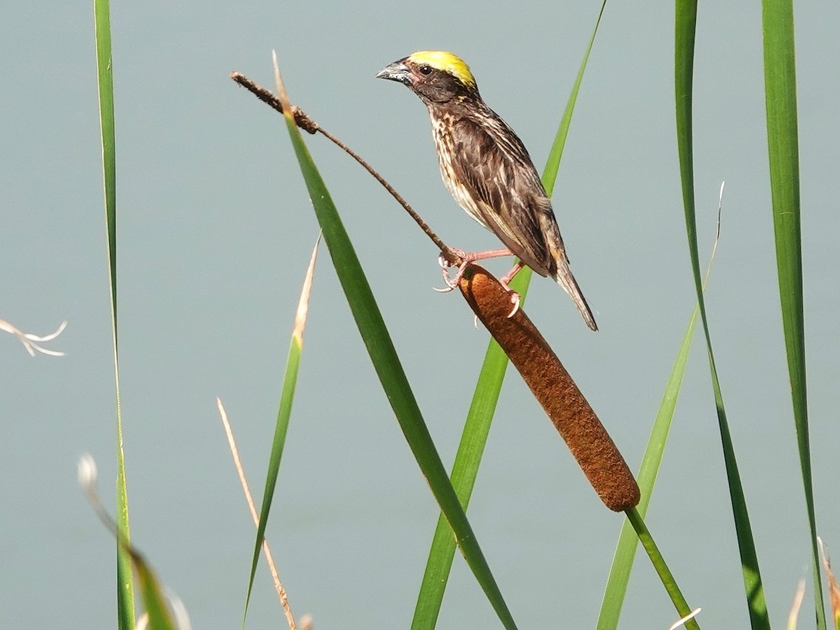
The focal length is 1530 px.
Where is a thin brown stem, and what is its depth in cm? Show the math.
Position in the image: (351, 152)
Endpoints: (232, 72), (462, 260)
Size in the image = sqrt((462 - 232)**2 + (260 - 72)**2) = 297 px
Physical size ~ 12.0 cm
Distance = focal length * physical size / size in the image = 1530 * 12.0 / 297 = 61.8 cm
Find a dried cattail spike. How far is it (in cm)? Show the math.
Position in the image: (551, 389)
Endpoints: (470, 268), (634, 507)
Size in the image = sqrt((634 - 470)**2 + (507 - 268)**2) = 290 px
Physical size ~ 12.9 cm
Distance = focal length * physical size / size in the image = 1530 * 12.9 / 290 = 68.1 cm
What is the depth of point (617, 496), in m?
0.679
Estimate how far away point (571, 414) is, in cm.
68.2
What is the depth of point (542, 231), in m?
0.986
